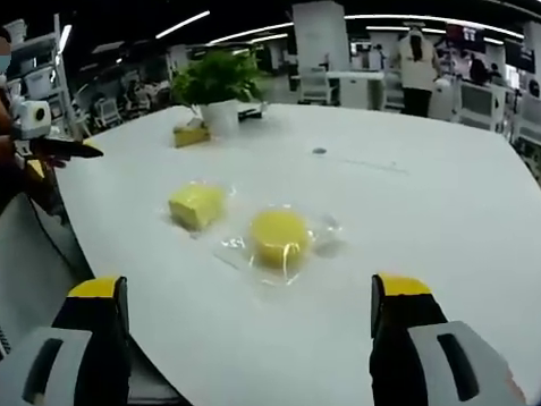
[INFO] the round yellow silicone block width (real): 2.8 inches
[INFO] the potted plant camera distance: 32.1 inches
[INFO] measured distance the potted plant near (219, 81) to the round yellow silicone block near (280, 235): 26.4 inches
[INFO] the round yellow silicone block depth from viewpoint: 12.3 inches
